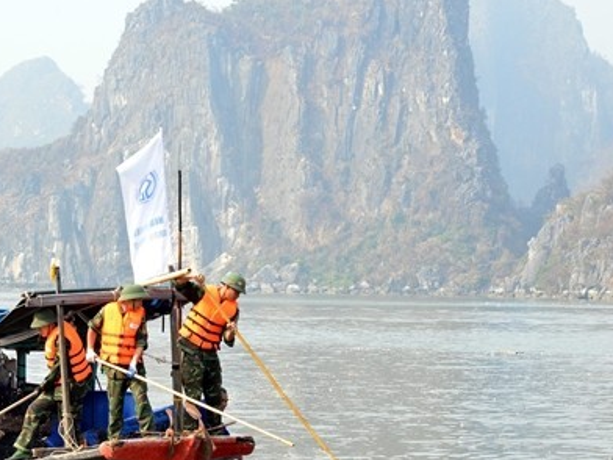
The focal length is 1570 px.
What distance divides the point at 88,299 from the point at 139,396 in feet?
4.23

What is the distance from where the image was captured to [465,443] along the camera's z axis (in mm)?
28936

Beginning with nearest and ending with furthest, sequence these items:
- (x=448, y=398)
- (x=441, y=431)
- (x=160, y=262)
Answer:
(x=160, y=262) < (x=441, y=431) < (x=448, y=398)

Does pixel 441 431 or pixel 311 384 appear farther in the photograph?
pixel 311 384

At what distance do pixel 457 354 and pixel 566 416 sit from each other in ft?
80.1

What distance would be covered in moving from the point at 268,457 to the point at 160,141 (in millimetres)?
10154

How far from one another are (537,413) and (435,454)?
327 inches

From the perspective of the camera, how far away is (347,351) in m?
59.1

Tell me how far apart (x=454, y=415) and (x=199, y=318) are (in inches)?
653

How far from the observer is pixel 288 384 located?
4229cm

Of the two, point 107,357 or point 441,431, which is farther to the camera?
point 441,431

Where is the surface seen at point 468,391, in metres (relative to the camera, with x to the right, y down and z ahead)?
(4.19, 4.19, 40.72)

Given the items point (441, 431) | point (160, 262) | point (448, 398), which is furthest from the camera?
point (448, 398)

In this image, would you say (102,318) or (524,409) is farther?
(524,409)

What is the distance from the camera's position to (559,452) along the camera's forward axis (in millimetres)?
27711

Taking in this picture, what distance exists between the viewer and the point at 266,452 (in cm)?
2707

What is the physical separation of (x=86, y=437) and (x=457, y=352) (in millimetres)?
41555

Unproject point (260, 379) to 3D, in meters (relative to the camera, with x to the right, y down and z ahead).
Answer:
(-1.30, 4.21, 44.17)

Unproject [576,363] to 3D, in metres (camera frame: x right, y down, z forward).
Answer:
(9.20, 4.57, 53.76)

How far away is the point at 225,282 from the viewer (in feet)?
60.6

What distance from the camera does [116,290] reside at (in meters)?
18.3

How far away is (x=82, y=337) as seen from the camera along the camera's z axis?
64.1 feet

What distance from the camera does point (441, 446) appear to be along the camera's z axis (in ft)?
92.8
